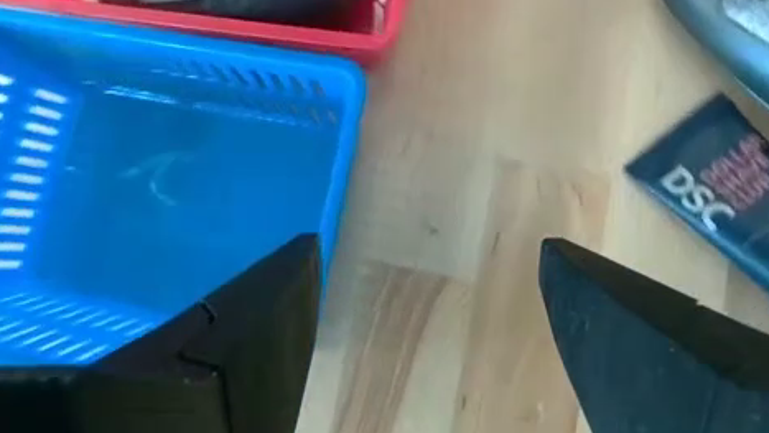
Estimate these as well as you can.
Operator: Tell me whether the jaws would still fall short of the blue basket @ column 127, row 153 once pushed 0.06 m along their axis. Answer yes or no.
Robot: yes
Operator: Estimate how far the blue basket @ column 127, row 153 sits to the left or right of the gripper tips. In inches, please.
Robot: 4.8 to the left
